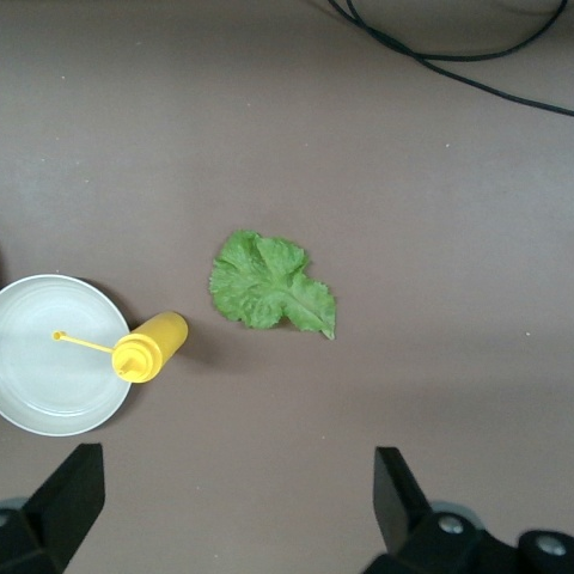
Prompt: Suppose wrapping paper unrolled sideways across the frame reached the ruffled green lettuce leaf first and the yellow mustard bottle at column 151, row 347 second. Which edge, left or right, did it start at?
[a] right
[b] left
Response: a

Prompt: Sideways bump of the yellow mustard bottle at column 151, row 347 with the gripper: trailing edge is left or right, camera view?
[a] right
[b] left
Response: a

